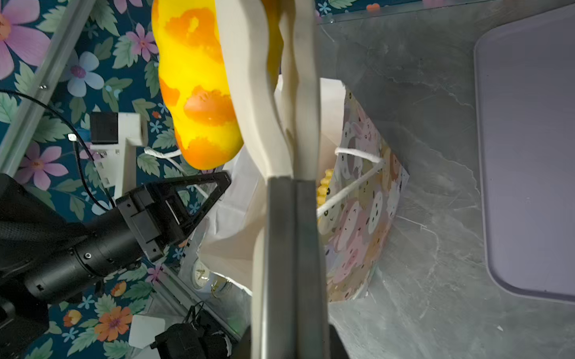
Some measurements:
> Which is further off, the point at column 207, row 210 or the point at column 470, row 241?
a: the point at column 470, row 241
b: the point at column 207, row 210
a
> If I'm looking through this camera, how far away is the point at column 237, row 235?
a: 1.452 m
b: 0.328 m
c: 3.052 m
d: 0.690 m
b
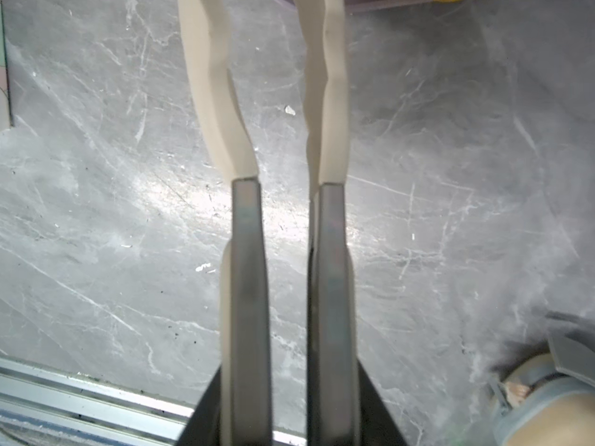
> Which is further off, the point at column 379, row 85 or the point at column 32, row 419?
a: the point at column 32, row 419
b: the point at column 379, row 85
a
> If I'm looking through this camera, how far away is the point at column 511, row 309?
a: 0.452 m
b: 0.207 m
b
